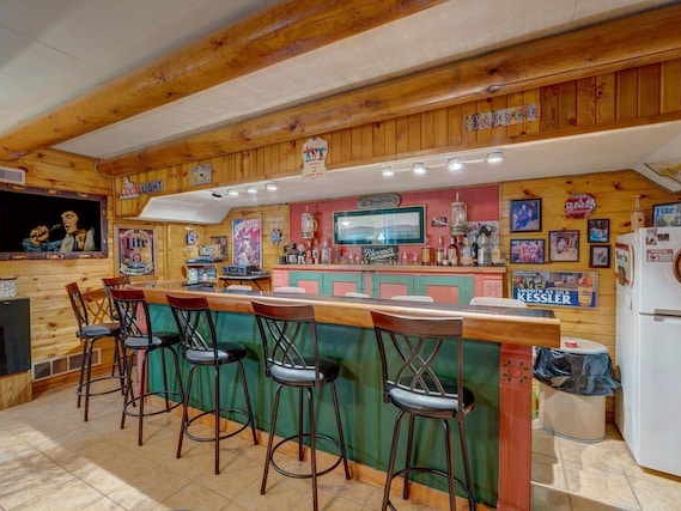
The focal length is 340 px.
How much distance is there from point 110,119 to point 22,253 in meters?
2.29

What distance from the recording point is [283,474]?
6.71ft

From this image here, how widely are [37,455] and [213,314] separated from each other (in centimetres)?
157

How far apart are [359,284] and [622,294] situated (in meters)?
2.47

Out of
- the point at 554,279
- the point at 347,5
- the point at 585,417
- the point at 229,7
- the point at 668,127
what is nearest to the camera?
the point at 347,5

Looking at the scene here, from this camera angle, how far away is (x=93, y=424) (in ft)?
9.49

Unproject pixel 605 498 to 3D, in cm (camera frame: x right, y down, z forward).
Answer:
(157, 144, 206)

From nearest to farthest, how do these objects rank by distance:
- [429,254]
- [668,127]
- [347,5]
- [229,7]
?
[347,5] → [229,7] → [668,127] → [429,254]

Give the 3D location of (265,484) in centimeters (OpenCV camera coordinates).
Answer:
(-45, 136, 203)

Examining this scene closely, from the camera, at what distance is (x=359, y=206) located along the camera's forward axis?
14.7 feet

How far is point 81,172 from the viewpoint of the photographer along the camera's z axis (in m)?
4.09

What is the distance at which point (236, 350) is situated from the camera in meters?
2.39

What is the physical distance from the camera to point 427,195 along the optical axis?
4.04 meters

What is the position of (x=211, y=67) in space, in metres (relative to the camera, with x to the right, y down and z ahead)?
(-0.69, -1.00, 1.80)

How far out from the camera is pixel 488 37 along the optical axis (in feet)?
6.08

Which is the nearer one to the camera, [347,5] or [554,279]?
[347,5]

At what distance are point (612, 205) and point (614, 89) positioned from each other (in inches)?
62.7

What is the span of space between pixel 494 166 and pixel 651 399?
199cm

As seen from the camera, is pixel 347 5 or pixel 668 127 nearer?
pixel 347 5

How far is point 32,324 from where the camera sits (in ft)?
12.0

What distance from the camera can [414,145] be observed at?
2.44 meters

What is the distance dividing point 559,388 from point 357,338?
1.78m

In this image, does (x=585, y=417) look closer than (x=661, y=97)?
No
